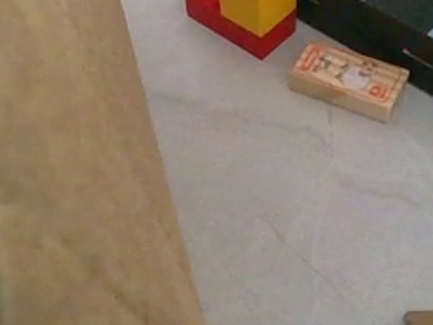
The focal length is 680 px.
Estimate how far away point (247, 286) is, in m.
0.327
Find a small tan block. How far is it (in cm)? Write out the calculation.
Location: (347, 80)
Edges: (295, 60), (399, 98)
Span in pixels = √((399 - 295)² + (98 - 60)²) = 111 px
Actual span ≈ 6.1 cm
Distance = focal length × actual span / span in pixels = 680 × 6.1 / 111 = 37.4 cm
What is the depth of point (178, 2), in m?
0.445
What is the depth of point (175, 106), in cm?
39.5
